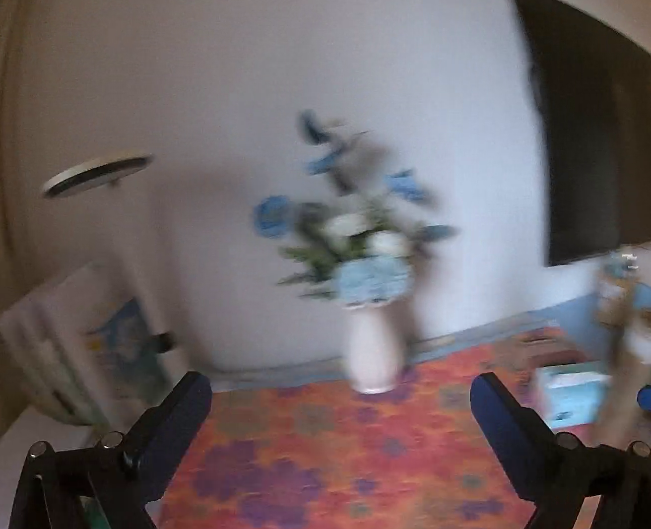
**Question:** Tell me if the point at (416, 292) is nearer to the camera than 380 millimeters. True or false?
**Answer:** False

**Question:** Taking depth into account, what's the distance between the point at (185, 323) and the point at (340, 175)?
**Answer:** About 397 millimeters

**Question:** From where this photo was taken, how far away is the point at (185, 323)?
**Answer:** About 553 millimeters

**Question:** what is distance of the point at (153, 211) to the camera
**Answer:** About 485 millimeters

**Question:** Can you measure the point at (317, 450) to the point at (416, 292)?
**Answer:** About 336 millimeters

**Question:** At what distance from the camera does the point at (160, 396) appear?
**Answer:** About 518 millimeters

